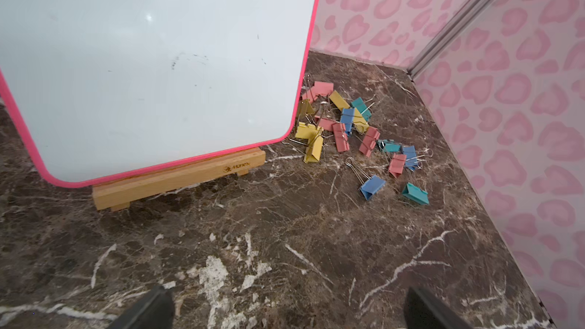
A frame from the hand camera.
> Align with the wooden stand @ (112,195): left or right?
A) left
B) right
A) left
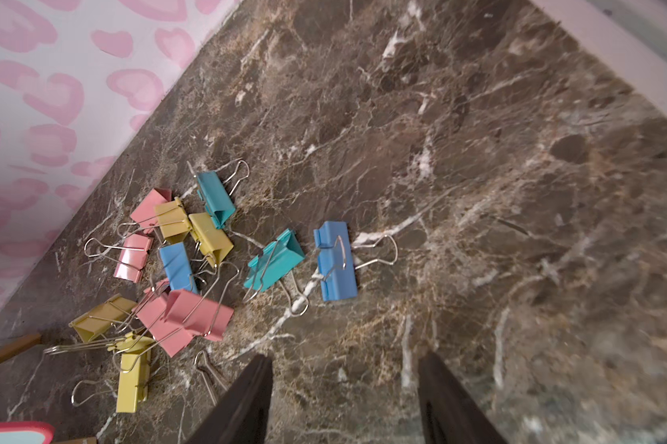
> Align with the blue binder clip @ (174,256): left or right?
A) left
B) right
A) left
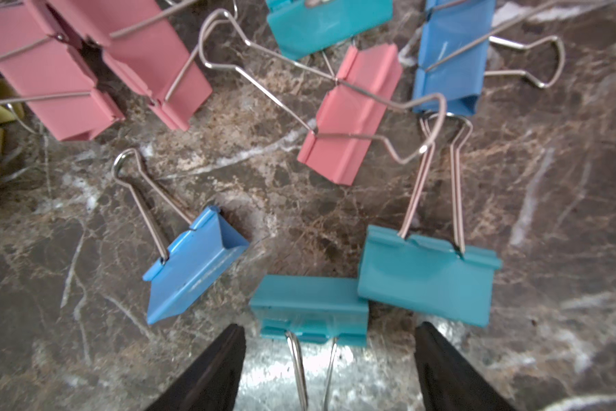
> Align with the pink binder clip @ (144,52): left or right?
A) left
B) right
A) left
